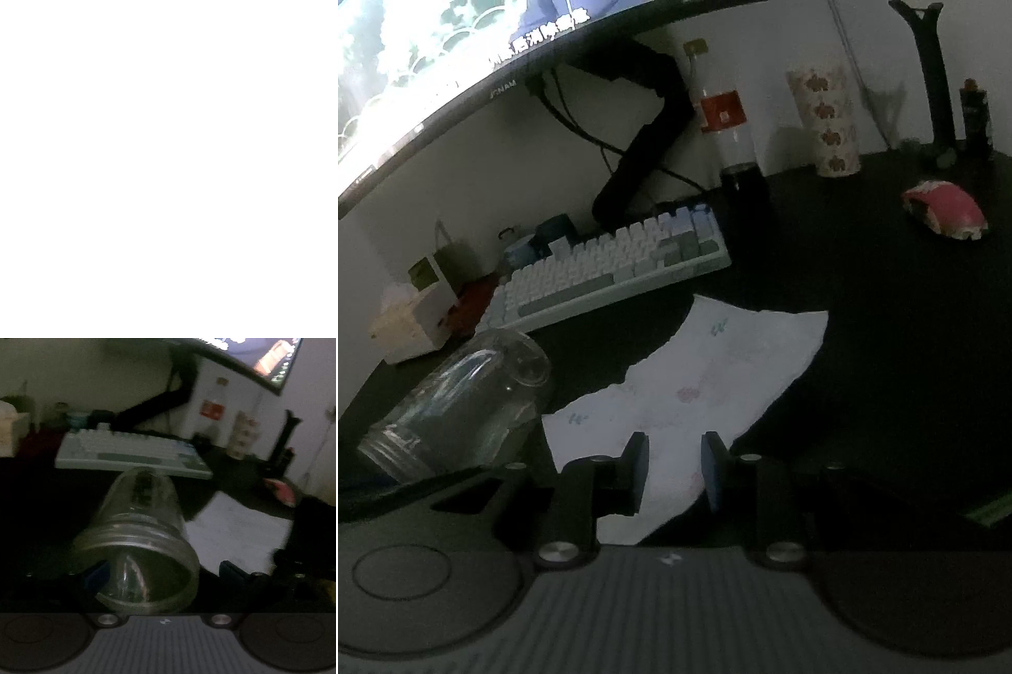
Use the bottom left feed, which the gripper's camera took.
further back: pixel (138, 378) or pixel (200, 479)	pixel (138, 378)
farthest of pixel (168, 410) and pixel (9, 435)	pixel (168, 410)
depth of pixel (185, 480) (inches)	15.0
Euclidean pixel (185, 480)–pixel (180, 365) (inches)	14.2
